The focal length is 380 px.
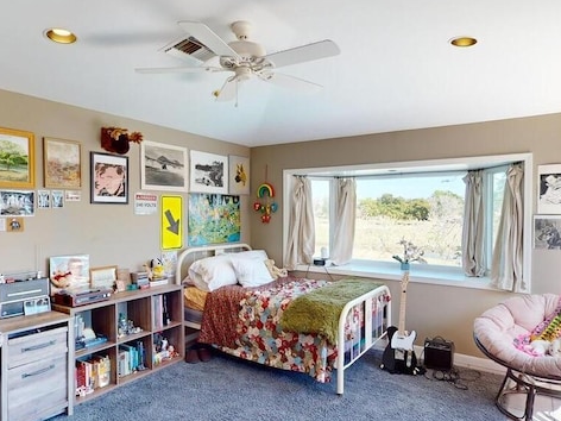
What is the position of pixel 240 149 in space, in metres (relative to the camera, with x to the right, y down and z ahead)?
(-0.49, -0.76, 4.81)

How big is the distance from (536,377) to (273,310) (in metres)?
1.94

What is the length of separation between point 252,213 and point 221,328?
1.72 m

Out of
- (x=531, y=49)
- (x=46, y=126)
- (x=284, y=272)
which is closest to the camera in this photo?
(x=531, y=49)

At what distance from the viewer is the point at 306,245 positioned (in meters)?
4.57

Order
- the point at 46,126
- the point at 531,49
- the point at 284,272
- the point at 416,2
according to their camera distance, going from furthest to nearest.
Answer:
the point at 284,272 → the point at 46,126 → the point at 531,49 → the point at 416,2

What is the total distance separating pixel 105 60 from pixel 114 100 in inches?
22.9

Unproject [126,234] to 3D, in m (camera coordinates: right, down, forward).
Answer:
(-1.41, 0.23, 3.56)

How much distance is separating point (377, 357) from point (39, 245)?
3153 mm

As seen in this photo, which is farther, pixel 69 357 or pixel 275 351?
pixel 275 351

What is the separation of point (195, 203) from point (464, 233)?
288 cm

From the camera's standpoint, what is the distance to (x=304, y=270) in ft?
15.0

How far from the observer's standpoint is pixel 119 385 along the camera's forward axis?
3.16 metres

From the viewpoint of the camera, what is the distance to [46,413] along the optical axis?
103 inches

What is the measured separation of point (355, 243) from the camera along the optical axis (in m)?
4.71

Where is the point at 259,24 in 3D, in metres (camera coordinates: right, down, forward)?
(-0.12, -1.10, 2.29)

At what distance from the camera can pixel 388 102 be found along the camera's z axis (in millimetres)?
3384

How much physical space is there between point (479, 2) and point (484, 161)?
1.82 metres

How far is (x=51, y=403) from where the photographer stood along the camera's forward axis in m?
2.64

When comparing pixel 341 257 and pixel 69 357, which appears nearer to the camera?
pixel 69 357

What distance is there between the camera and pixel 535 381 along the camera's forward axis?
2.82 m

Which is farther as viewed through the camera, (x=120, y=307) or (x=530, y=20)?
(x=120, y=307)

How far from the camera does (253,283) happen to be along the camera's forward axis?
3929 mm
